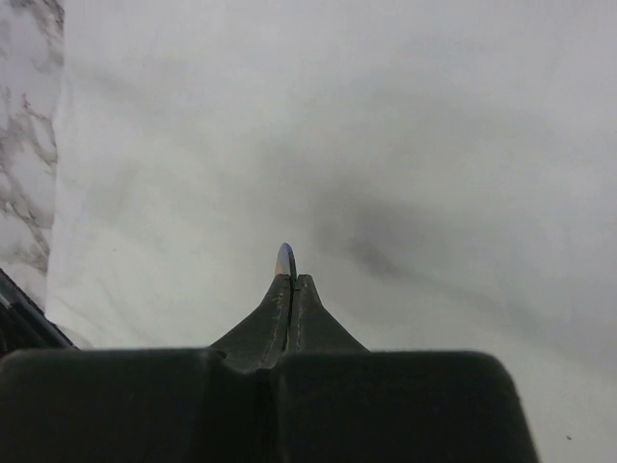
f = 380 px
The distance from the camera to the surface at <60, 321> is 381 mm.
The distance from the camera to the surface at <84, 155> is 331 mm.
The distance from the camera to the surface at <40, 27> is 345 mm.
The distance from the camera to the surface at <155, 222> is 295 mm.
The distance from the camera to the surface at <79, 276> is 361 mm.
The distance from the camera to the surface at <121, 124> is 299 mm.
